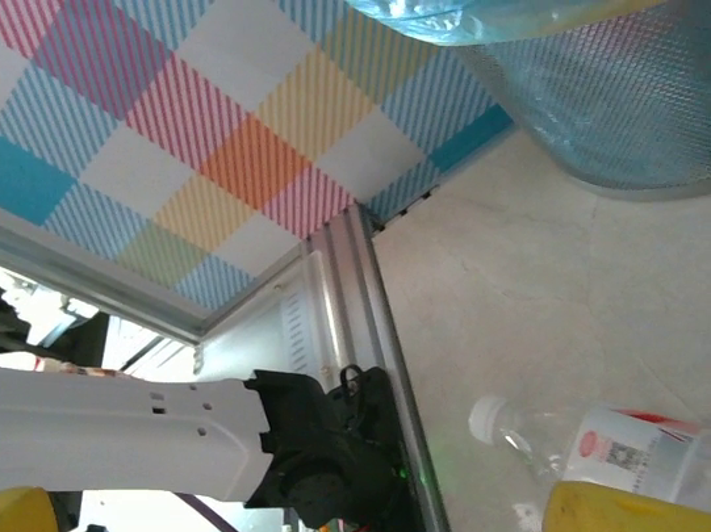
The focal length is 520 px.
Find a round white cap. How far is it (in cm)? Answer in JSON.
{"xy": [481, 421], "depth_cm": 32.9}
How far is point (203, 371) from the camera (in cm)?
69.1
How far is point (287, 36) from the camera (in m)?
0.44
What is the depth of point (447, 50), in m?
0.46
